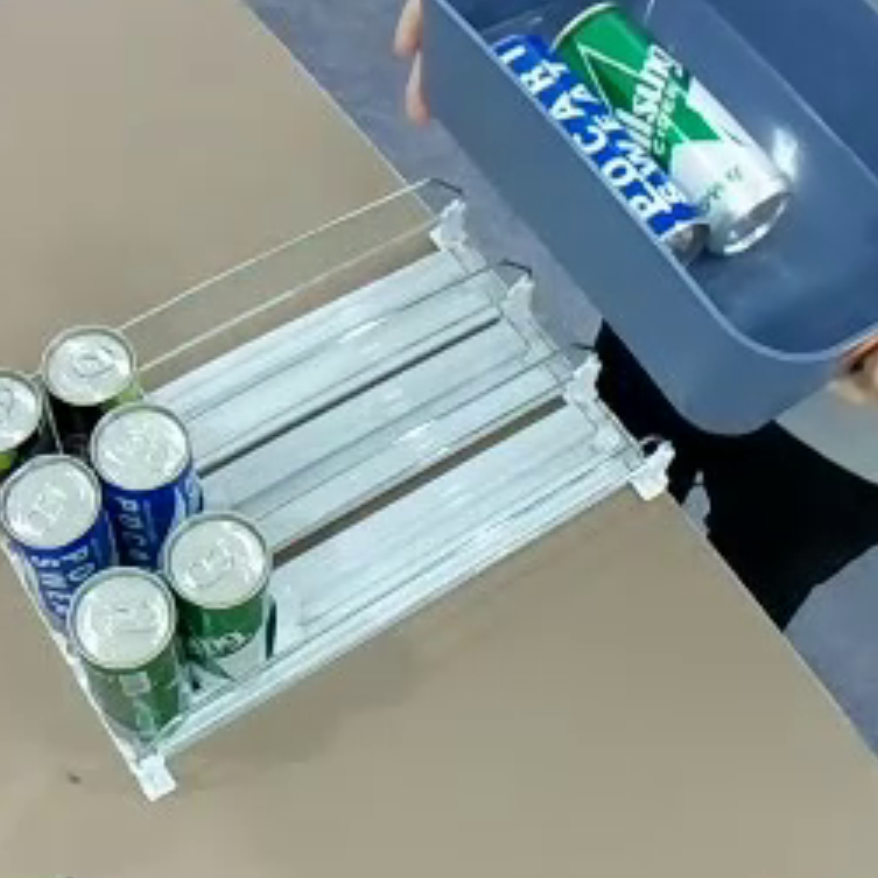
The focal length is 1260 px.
How wide is the green can located at (211, 557) where the fingers would close on it?
4.4 cm
In the actual world, the blue-and-white can located at (141, 449) is how far from the rack located at (376, 397)?
21.9 cm
Tell me the distance between the camera and the green can located at (211, 557).
60.5 cm
Need the closer of the blue-and-white can located at (141, 449) and the rack located at (376, 397) to the camera.
The blue-and-white can
